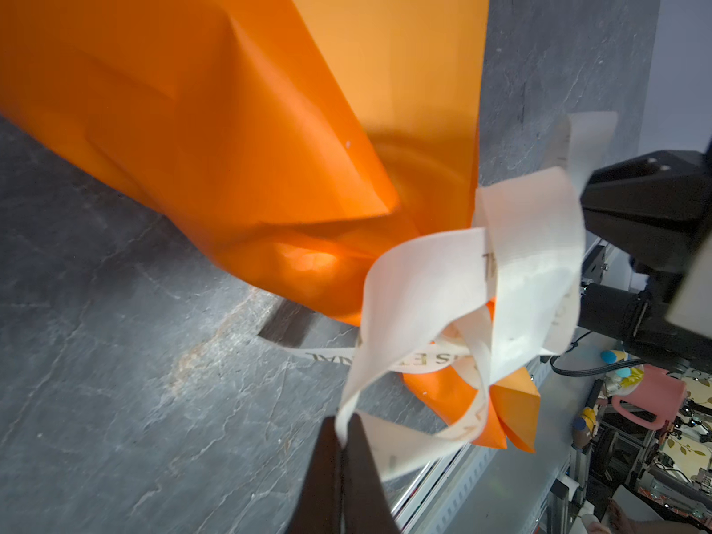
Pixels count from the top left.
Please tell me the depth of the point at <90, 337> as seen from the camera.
110 mm
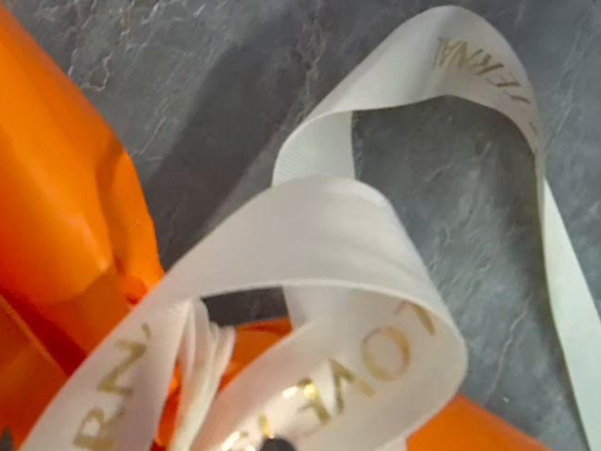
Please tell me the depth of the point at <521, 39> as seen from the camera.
233 mm
